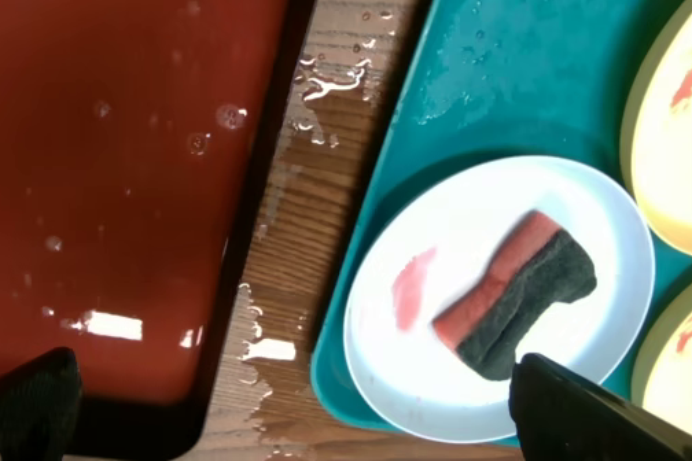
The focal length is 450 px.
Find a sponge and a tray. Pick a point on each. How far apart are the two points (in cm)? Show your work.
Sponge: pixel (540, 269), depth: about 24.0 cm
Tray: pixel (537, 37), depth: about 22.3 cm
Offset across the image: about 11.9 cm
Depth offset = 24.0 - 22.3 = 1.7 cm
Straight-line distance = sqrt(offset across the image^2 + depth offset^2) = sqrt(11.9^2 + 1.7^2) = 12.0 cm
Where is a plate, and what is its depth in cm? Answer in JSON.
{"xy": [677, 137], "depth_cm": 24.5}
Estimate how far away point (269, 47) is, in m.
0.208
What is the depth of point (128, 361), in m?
0.252
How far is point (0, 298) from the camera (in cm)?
23.0
